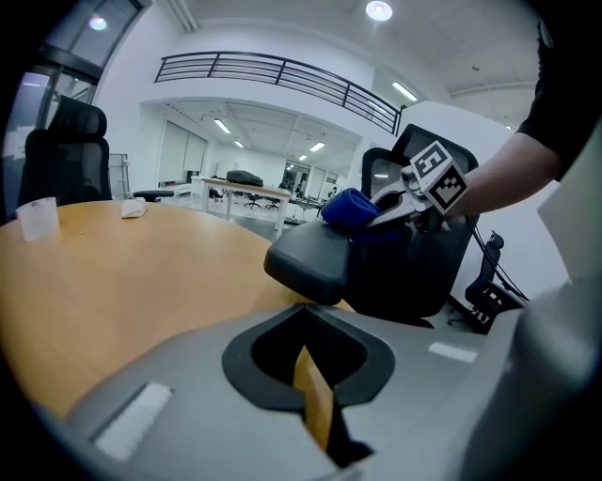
Find the distance between the surface at x=419, y=194 and the camera. Measure in m. Leave out the unit.
Answer:
0.19
Find the depth of the surface at x=196, y=218. Measure in m. Leave out the unit.
Answer:
0.33
Which of these is closer to the viewer: the surface at x=271, y=226 or the surface at x=195, y=309?
Answer:
surface at x=195, y=309
The surface at x=388, y=140 is how far from the camera in m? Leave out the unit.
Answer:
2.81
Camera distance of the surface at x=187, y=135 in m? Leave out the unit.
Answer:
3.70
What's the camera's distance to the surface at x=375, y=124 in m? Leave out the unit.
Answer:
2.65
